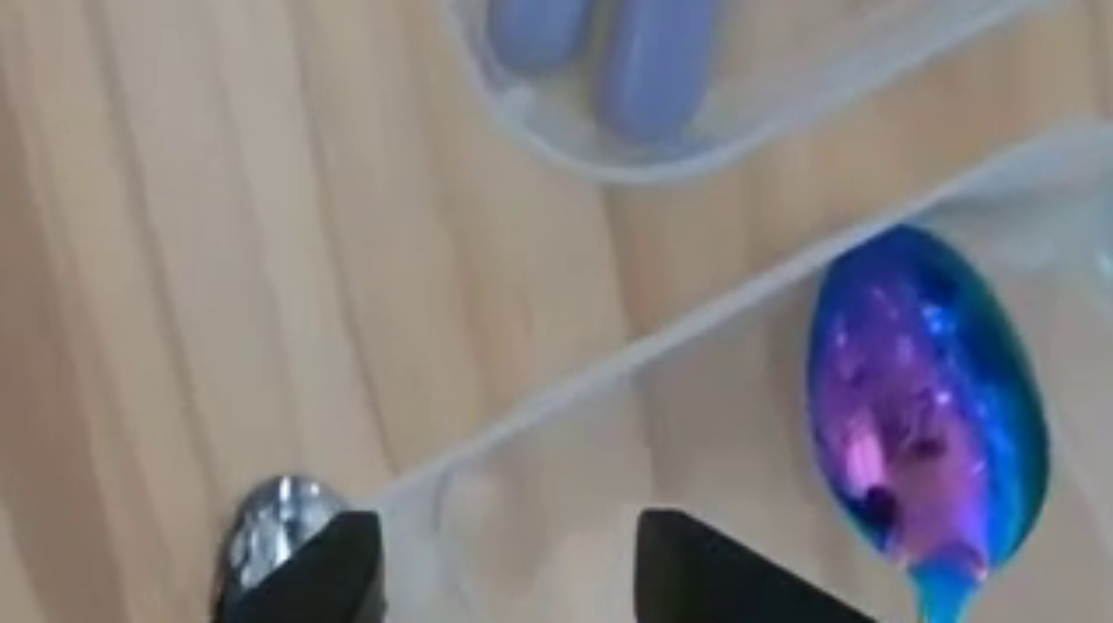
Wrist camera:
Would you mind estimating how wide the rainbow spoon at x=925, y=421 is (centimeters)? 4.1
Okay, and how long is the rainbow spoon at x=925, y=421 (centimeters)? 6.4
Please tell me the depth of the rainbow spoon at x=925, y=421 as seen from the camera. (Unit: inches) 8.1
